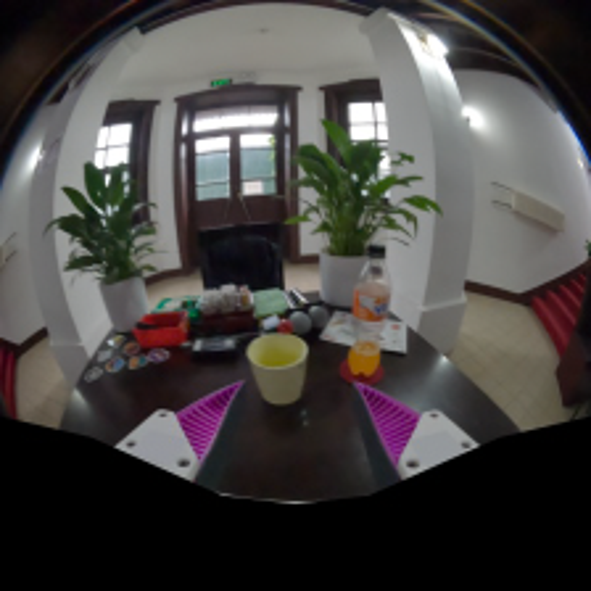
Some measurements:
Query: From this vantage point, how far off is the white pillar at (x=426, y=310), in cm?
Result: Estimated at 118.1cm.
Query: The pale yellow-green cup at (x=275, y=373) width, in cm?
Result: I'd estimate 7.9cm.
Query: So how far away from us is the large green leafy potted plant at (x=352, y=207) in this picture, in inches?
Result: Roughly 24.9in.
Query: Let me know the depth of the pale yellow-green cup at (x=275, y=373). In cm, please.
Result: Looks like 31.8cm.
